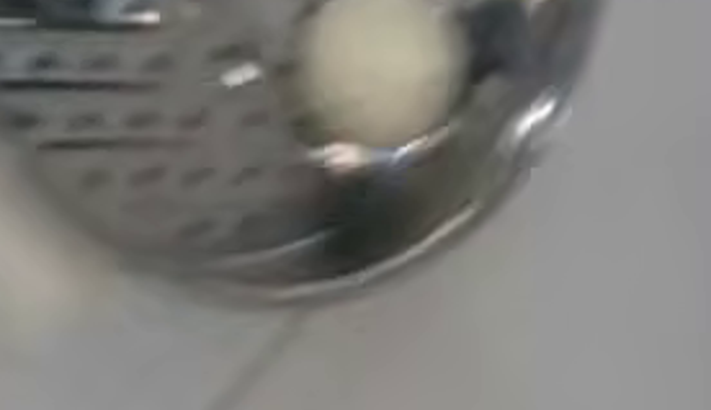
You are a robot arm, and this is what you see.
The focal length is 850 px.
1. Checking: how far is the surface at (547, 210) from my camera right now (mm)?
609 mm
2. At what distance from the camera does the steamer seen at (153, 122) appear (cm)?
35.9 cm
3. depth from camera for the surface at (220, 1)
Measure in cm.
37.4 cm
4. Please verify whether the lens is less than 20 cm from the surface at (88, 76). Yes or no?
no
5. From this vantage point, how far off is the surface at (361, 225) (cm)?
37.6 cm
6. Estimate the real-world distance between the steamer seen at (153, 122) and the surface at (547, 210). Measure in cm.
33.1 cm
